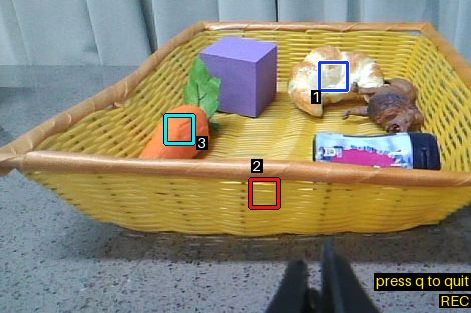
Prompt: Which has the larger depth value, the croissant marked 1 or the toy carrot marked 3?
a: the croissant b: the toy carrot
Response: a

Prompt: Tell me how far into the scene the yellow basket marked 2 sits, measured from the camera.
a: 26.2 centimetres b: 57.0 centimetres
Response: a

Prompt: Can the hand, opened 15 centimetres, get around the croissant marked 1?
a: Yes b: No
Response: a

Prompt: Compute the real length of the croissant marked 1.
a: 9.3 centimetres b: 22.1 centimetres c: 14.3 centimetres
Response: a

